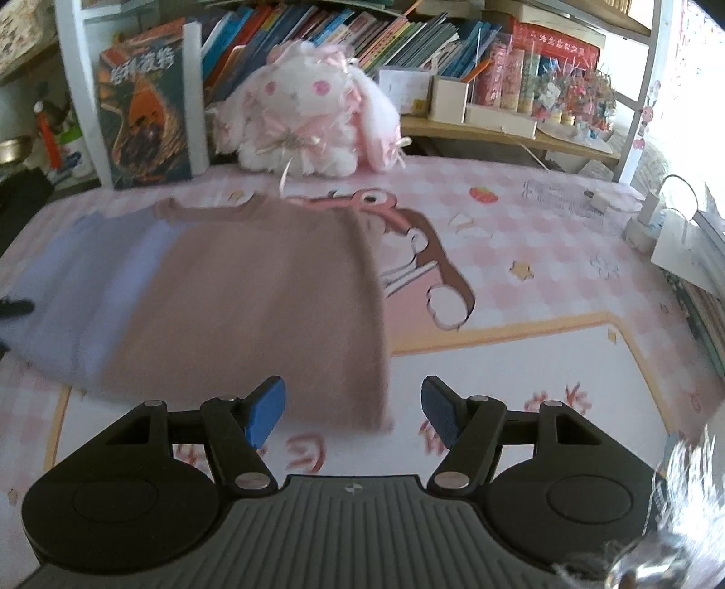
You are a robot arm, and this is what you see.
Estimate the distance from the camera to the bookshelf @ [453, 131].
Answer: around 0.447 m
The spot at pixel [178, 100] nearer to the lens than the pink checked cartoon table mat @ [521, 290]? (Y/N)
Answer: N
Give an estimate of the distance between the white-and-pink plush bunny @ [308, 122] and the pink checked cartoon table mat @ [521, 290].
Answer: around 0.289 m
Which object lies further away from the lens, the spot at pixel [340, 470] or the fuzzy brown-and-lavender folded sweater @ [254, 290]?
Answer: the fuzzy brown-and-lavender folded sweater @ [254, 290]
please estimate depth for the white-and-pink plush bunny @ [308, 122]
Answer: around 0.348 m
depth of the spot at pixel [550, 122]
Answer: around 0.451 m
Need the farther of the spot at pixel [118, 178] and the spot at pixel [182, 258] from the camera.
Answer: the spot at pixel [118, 178]
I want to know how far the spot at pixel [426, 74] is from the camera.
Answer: around 0.420 m
